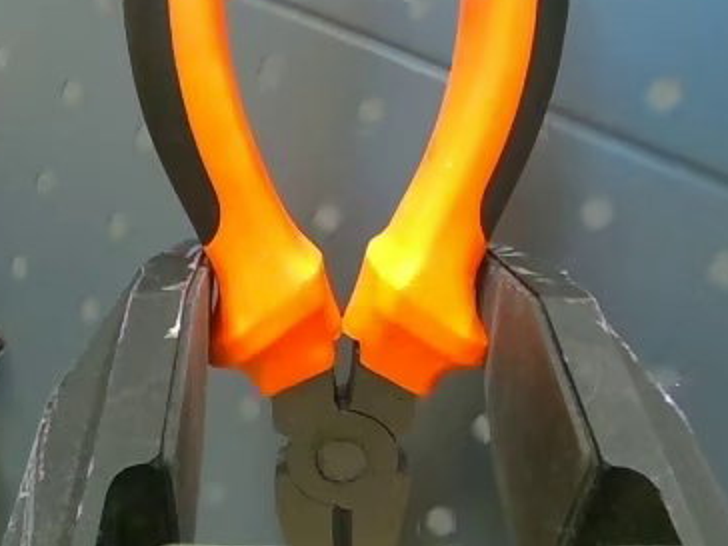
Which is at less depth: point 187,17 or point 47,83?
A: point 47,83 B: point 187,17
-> B
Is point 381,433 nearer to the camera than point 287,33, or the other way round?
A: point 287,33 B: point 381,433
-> B
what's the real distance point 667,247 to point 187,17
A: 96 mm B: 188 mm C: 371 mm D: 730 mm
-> A
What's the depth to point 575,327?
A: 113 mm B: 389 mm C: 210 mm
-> A
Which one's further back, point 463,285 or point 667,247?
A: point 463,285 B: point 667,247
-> B
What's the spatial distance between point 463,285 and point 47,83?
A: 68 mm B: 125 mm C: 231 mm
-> B
